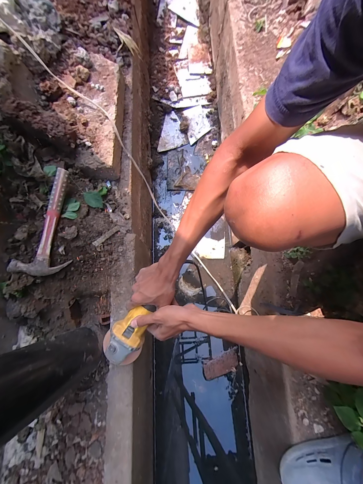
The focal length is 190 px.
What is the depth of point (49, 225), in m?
0.484
